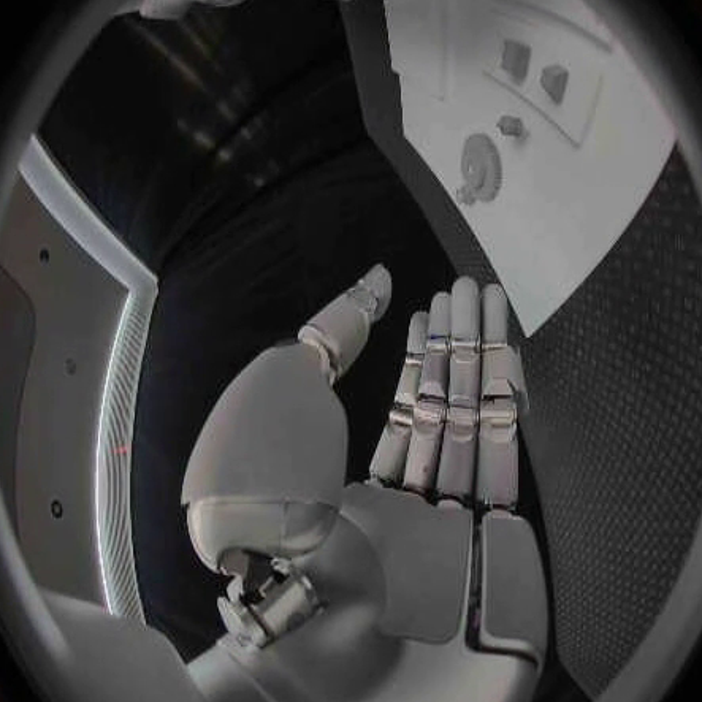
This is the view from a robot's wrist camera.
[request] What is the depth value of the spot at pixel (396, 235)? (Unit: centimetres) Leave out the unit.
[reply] 86.5
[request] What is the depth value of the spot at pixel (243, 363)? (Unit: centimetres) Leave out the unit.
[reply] 87.5
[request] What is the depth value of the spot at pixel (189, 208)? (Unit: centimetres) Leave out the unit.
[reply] 112.3
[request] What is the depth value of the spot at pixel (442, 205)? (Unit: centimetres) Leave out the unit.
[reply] 31.1
